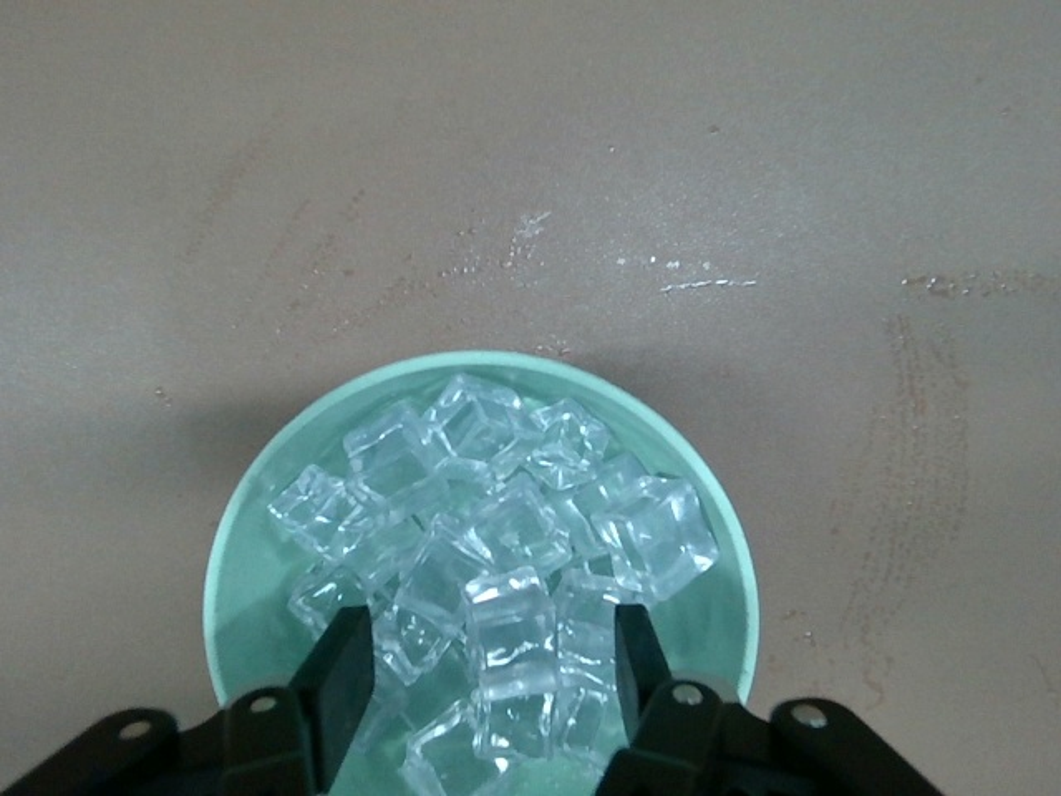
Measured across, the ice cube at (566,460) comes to 17 mm.
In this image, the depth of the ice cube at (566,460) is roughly 164 mm.
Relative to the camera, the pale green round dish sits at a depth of 160 mm.
